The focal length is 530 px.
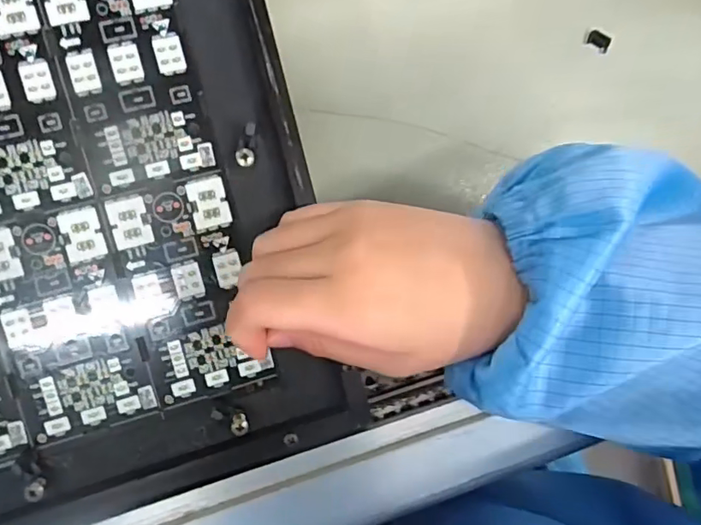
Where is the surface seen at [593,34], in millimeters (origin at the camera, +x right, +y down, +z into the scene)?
(177, -167, 406)

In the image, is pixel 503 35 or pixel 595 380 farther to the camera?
pixel 503 35

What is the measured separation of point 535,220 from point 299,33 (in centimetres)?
21.3

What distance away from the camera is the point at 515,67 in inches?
15.56

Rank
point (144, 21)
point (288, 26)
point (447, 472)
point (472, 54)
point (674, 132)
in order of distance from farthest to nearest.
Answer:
point (674, 132) > point (472, 54) > point (288, 26) > point (447, 472) > point (144, 21)

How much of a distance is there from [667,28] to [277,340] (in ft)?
1.317

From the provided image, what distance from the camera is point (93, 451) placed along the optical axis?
0.235 metres

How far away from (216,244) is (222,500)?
0.120 metres

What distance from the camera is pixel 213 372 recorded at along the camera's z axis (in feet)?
0.806

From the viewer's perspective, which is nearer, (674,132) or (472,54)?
(472,54)

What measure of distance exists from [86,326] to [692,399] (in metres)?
0.259

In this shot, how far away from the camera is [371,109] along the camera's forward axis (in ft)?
1.185

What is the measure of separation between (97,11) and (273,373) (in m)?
0.180

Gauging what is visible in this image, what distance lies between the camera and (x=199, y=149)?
23.8cm

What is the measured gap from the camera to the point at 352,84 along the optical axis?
1.168 ft

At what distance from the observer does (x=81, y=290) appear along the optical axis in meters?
0.229

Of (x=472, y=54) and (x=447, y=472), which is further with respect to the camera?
(x=472, y=54)

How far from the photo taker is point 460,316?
202 millimetres

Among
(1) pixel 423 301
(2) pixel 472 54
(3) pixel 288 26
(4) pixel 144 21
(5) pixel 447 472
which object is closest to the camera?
(1) pixel 423 301

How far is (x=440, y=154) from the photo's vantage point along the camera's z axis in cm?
36.7

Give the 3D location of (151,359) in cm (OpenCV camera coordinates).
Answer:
(-9.1, 4.4, 23.8)

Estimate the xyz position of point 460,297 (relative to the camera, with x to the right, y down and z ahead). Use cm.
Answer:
(4.0, 1.3, 19.9)

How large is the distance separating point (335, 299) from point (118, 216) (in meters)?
0.109
